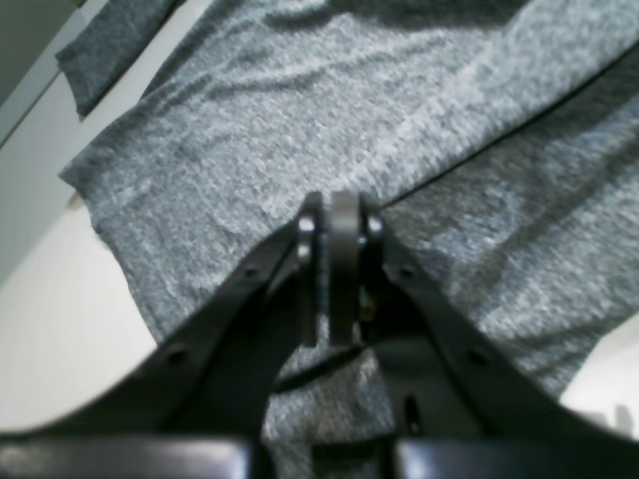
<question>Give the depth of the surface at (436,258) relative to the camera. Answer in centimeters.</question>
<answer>Roughly 16 centimeters from the viewpoint.</answer>
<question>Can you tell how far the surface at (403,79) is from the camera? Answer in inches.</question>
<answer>Estimated at 8 inches.</answer>
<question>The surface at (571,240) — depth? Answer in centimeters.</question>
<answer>Roughly 13 centimeters from the viewpoint.</answer>
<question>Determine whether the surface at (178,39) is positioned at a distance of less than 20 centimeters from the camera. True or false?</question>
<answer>false</answer>
